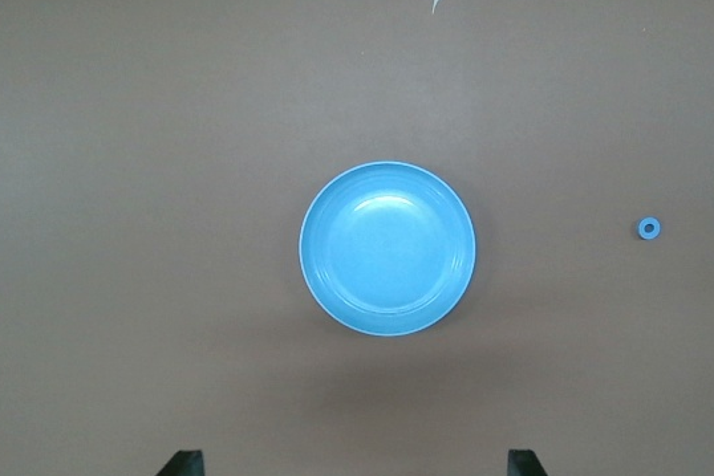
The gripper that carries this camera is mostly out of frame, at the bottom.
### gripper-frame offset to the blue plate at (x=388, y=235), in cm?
right by 0.7 centimeters, up by 6.1 centimeters, forward by 43.2 centimeters

